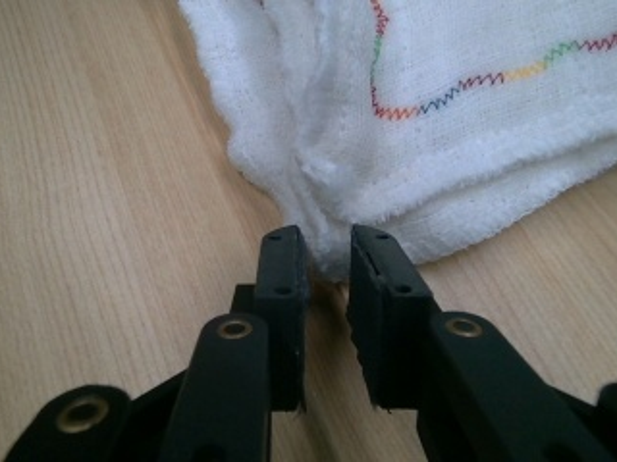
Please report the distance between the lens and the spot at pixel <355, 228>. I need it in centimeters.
9.0
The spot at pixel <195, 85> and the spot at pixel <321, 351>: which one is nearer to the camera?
spot at pixel <321, 351>
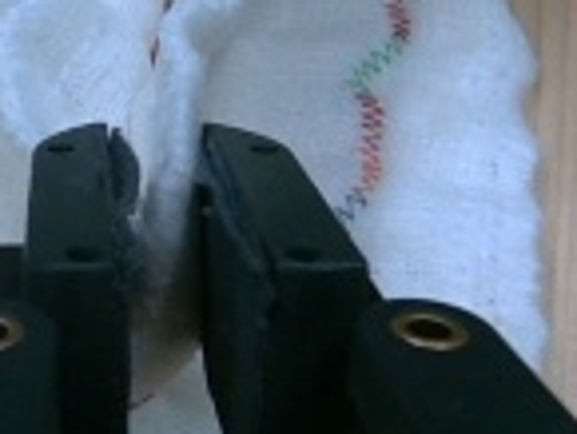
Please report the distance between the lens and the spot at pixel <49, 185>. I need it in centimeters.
8.8
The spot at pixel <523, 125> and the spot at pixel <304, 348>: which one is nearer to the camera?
spot at pixel <304, 348>
